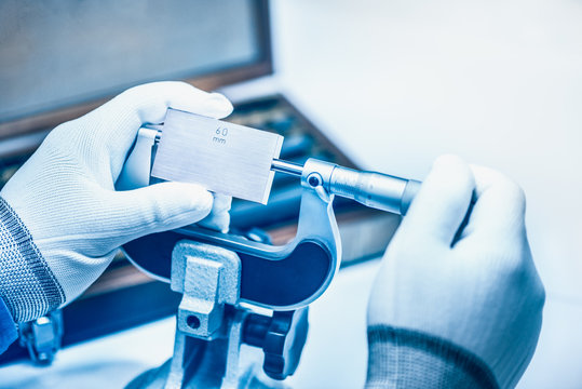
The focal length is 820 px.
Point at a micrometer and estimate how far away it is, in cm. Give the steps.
Position in the image: (267, 259)
Edge pixels: (124, 246), (407, 210)
Apparent size = sqrt((407 - 124)**2 + (246 - 210)**2) = 285 px
True size ~ 15.5 cm
Distance from the camera = focal length * true size / apparent size = 820 * 15.5 / 285 = 44.6 cm
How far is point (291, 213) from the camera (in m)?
0.630
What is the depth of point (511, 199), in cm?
40.7
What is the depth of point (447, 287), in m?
0.390
